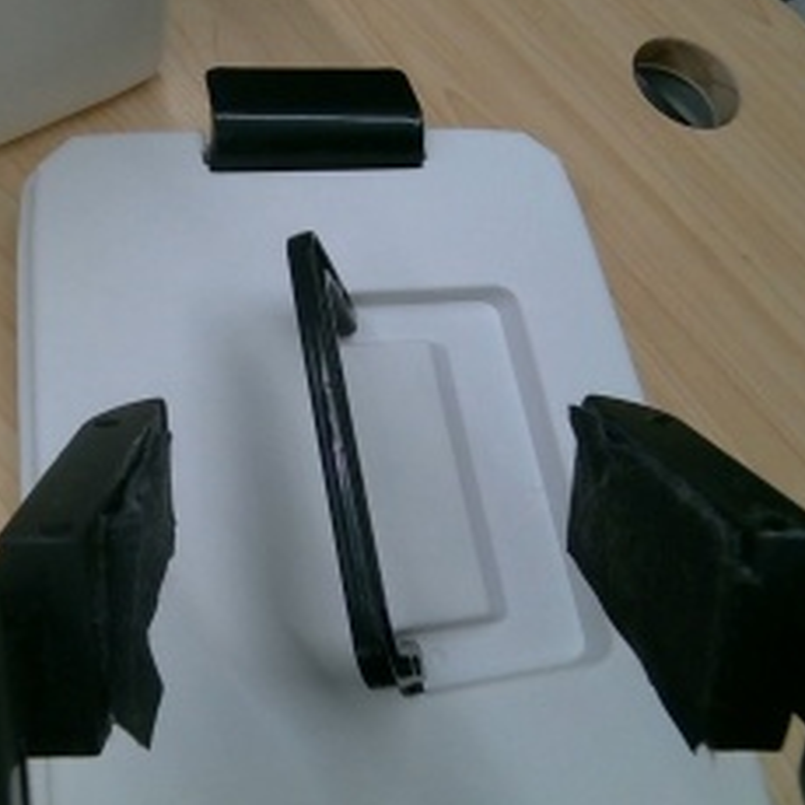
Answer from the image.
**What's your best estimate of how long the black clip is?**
approx. 6.5 centimeters

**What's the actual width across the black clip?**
approx. 3.2 centimeters

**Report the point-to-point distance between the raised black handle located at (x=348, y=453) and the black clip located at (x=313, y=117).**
approx. 11.9 centimeters

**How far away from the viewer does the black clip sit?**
approx. 23.0 centimeters

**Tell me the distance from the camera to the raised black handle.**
approx. 16.0 centimeters

